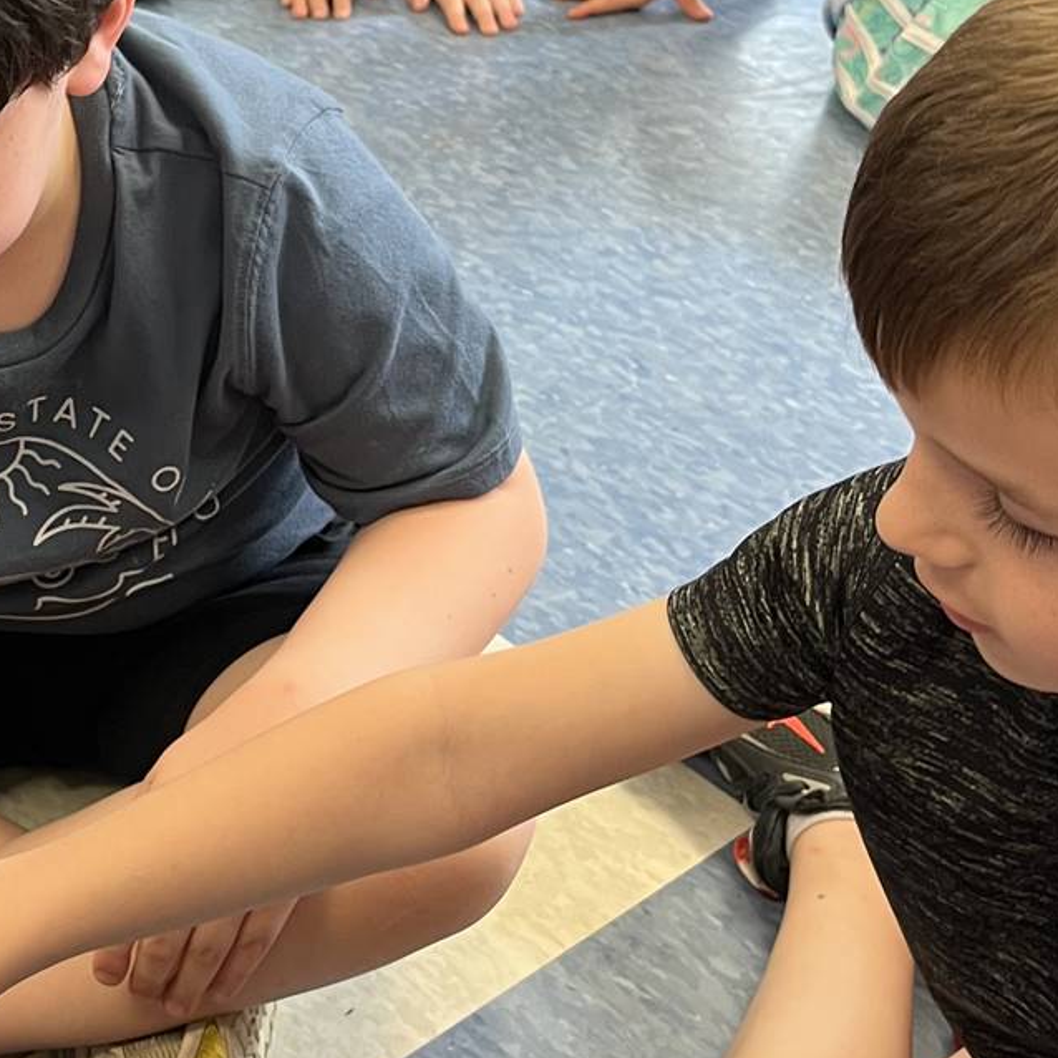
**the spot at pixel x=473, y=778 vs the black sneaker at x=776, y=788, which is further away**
The black sneaker at x=776, y=788

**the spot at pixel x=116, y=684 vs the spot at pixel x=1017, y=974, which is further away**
The spot at pixel x=116, y=684

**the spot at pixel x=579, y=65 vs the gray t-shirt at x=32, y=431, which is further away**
The spot at pixel x=579, y=65

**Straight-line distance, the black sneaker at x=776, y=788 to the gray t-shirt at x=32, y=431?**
332 mm

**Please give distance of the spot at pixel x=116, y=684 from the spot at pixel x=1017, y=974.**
370 mm

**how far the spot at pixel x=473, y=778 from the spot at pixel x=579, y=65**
901 mm

